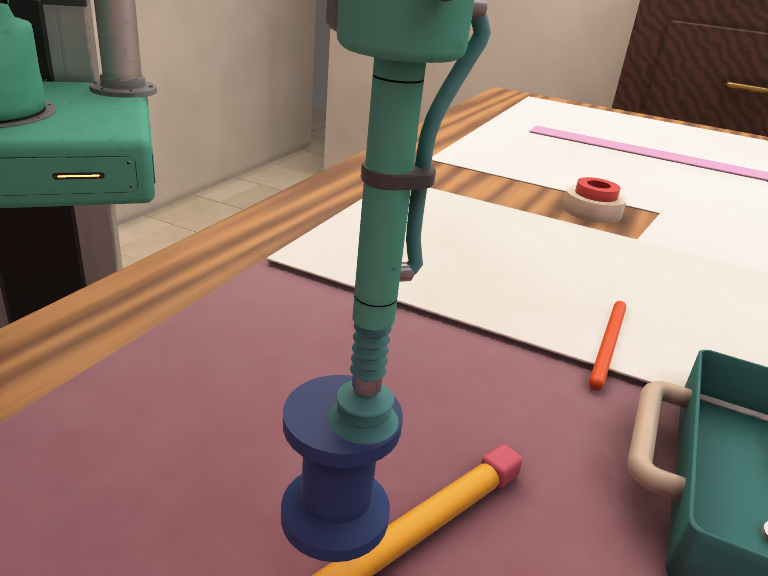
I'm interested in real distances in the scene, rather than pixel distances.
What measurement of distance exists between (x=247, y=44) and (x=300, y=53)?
458 millimetres

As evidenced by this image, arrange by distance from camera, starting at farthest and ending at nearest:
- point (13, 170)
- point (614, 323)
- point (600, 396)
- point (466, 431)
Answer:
1. point (13, 170)
2. point (614, 323)
3. point (600, 396)
4. point (466, 431)

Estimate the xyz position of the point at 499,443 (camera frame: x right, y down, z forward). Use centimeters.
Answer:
(8.9, 11.9, 48.3)

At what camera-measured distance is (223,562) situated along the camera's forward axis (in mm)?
371

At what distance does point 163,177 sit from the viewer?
262.3 centimetres

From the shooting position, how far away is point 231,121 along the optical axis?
2.920 meters

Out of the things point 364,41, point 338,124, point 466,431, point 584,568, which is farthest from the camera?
point 338,124

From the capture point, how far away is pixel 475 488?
419 millimetres

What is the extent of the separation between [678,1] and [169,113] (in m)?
1.872

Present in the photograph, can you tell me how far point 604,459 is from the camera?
479mm

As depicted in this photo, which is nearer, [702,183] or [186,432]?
[186,432]

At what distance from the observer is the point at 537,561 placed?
393 millimetres

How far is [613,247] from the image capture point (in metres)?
0.820

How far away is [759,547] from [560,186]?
0.729m

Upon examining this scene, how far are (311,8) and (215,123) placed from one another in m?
0.903

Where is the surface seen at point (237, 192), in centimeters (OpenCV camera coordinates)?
(-67.4, -43.9, 289.4)

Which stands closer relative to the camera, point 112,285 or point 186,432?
point 186,432

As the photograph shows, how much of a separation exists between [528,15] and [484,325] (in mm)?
2160

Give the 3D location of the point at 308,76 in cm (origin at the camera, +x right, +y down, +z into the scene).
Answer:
(-40.8, -114.2, 340.0)

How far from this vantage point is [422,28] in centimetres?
19.0

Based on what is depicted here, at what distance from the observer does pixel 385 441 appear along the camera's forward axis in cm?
27.9

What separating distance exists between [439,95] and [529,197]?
81.1cm

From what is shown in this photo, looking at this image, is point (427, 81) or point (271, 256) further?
point (427, 81)
